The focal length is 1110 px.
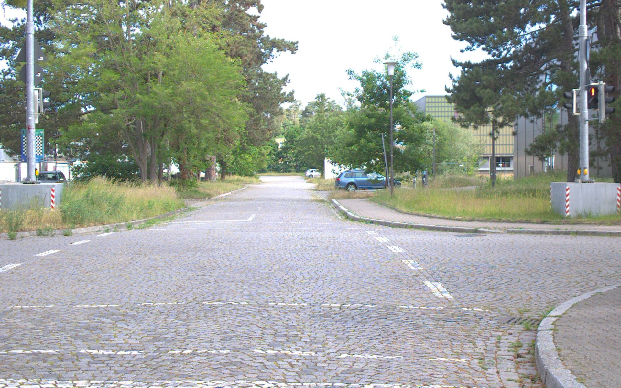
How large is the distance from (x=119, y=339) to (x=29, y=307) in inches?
113

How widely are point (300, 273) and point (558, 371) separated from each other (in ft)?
24.1

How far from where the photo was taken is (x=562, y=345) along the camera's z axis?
366 inches

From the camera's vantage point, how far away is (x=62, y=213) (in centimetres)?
2648

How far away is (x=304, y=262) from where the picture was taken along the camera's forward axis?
1738 cm

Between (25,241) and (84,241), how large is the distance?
1273 millimetres

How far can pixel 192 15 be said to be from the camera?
6481 centimetres

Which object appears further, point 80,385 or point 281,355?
point 281,355

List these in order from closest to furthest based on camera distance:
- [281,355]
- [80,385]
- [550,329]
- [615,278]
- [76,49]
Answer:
[80,385] < [281,355] < [550,329] < [615,278] < [76,49]

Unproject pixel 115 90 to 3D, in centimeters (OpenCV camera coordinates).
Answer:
(-1077, -552, 6174)

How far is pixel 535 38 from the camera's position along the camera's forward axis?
154 feet

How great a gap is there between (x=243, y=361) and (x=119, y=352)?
3.63 ft

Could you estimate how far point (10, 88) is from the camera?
208 feet

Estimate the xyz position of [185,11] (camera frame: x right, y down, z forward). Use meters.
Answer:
(-7.19, -10.32, 64.59)

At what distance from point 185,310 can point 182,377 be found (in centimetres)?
345

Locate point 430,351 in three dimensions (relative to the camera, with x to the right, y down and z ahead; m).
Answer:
(1.05, 1.38, 9.58)

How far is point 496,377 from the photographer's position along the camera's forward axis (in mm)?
8494

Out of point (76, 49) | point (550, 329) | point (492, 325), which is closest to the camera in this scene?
point (550, 329)

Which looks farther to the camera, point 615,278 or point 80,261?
point 80,261

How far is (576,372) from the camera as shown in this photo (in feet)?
27.0

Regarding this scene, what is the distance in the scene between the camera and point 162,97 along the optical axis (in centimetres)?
5737

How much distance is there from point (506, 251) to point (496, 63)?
2705cm

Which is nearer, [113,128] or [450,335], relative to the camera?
[450,335]
